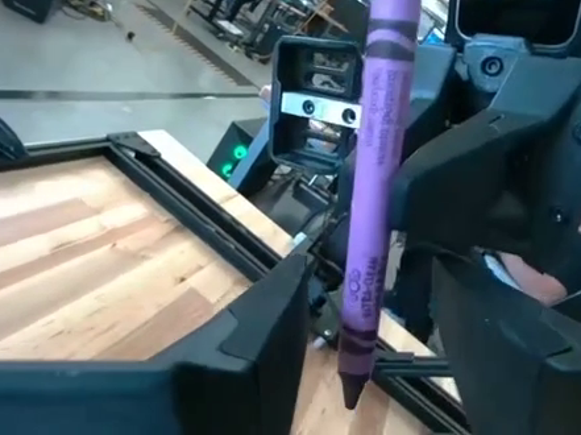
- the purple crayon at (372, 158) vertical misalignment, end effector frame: up 3 centimeters
